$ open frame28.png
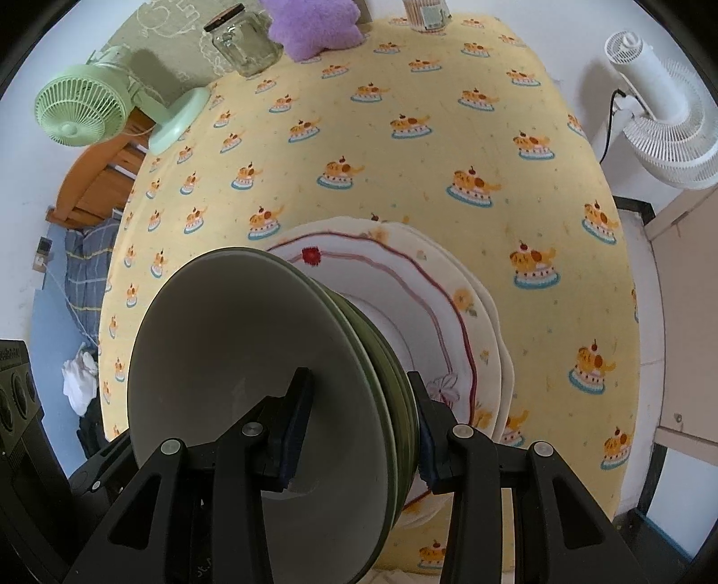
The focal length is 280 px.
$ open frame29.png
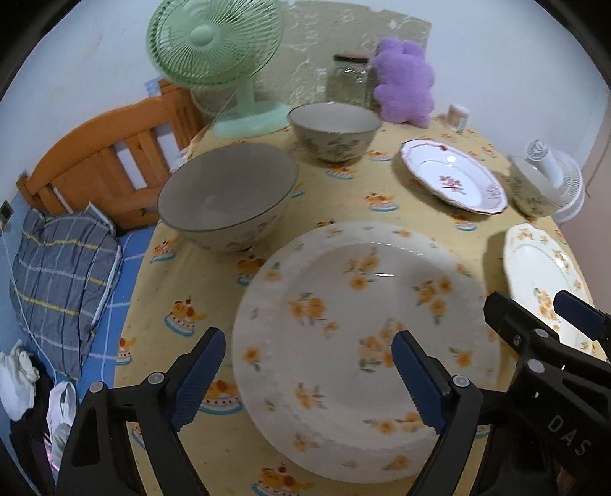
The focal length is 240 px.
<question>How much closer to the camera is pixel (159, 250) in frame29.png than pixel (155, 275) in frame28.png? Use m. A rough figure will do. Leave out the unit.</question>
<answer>0.06</answer>
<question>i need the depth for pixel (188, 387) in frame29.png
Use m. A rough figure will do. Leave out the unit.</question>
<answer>0.07</answer>
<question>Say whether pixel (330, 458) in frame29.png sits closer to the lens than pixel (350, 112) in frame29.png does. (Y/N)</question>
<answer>Y</answer>
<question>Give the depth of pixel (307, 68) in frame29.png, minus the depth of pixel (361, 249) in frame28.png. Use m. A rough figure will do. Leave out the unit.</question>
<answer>0.24</answer>
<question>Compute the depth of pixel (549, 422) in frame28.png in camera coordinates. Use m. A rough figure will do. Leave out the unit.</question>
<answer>0.15</answer>
